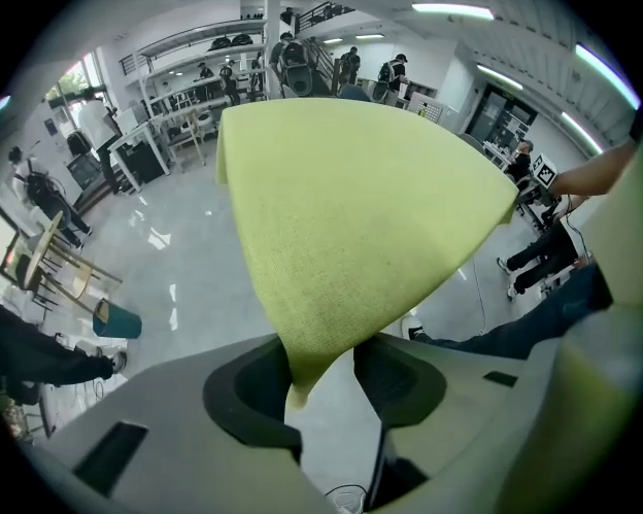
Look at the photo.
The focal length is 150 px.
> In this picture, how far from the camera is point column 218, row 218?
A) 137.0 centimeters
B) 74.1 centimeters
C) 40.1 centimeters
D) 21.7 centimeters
A)
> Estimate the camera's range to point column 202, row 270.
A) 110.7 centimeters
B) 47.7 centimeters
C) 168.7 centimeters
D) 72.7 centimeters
A)
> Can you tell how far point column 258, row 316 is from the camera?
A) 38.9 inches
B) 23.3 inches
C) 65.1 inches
A)
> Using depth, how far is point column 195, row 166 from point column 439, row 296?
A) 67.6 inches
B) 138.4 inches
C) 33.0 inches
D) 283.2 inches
B)
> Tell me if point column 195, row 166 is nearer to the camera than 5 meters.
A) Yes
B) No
A)
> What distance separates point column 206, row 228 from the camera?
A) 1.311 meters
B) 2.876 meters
A)
